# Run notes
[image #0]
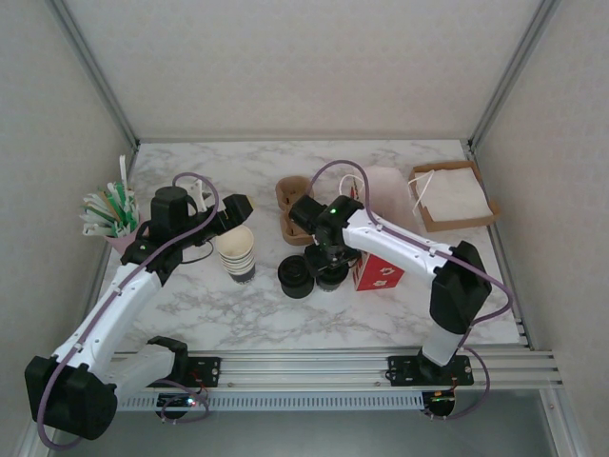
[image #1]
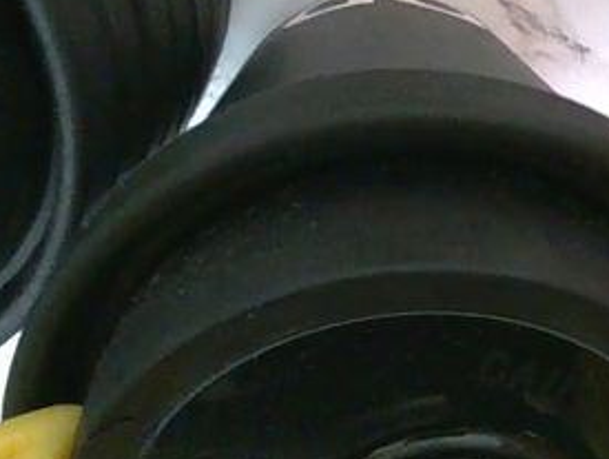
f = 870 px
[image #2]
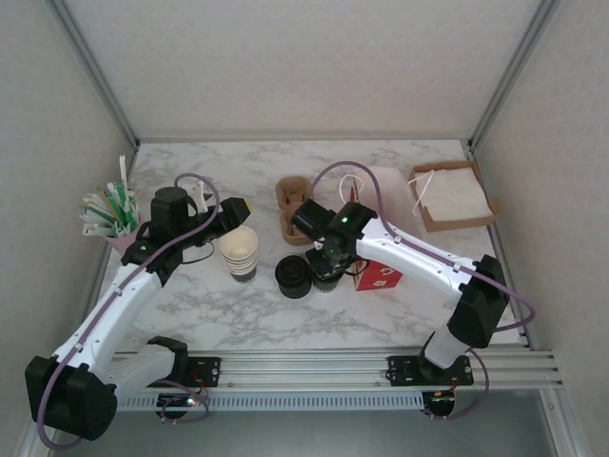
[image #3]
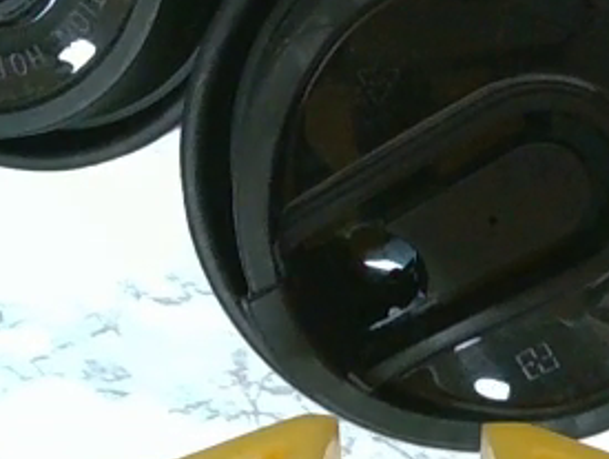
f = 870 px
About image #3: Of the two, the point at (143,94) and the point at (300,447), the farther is the point at (143,94).
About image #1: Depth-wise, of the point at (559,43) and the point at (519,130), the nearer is the point at (519,130).
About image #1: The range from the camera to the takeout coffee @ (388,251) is 0.072 m.
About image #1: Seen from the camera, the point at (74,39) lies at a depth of 0.113 m.
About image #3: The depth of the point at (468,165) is 0.106 m.
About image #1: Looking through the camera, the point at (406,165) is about 0.080 m away.
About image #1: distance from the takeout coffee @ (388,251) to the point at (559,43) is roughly 0.134 m
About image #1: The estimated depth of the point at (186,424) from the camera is 0.082 m.
